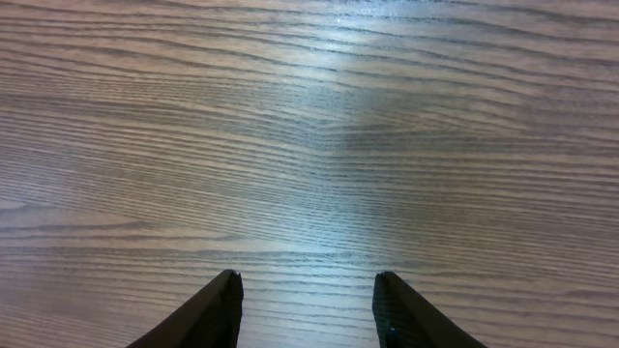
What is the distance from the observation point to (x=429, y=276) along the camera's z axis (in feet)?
0.695

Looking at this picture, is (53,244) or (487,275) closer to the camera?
(487,275)

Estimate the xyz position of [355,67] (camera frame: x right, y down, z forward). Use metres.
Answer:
(0.027, -0.059, 0.176)

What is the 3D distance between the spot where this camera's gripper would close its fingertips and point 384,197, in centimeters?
11.7

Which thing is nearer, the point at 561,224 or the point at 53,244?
the point at 561,224

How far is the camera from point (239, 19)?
0.178m

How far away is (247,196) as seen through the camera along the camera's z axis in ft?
0.711

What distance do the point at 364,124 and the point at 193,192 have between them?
12.8cm

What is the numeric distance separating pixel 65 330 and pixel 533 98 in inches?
16.96

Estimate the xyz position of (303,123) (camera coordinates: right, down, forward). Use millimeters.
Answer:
(-2, -30, 192)

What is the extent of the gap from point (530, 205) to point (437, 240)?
0.056m

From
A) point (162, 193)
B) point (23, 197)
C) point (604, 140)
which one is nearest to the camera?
point (604, 140)

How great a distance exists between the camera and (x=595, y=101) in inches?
6.29

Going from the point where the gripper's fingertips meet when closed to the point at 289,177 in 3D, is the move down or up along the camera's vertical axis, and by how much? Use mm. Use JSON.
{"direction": "up", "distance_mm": 32}

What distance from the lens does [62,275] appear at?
27.9cm

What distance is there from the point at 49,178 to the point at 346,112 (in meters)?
0.236

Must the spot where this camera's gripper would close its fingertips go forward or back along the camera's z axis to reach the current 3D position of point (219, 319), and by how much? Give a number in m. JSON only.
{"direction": "back", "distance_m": 0.021}

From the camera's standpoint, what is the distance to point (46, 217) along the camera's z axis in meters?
0.259

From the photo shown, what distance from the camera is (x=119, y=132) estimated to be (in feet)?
0.716

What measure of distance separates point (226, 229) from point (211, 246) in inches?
0.86

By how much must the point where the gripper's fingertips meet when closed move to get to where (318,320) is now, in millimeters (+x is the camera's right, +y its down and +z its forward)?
(10, 80, 148)

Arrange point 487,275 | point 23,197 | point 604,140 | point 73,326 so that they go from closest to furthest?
point 604,140
point 487,275
point 23,197
point 73,326

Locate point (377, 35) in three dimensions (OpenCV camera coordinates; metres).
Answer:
(0.038, -0.074, 0.168)

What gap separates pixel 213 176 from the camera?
8.51 inches

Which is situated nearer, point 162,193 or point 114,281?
point 162,193

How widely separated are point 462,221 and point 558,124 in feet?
0.242

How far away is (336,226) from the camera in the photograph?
21.2cm
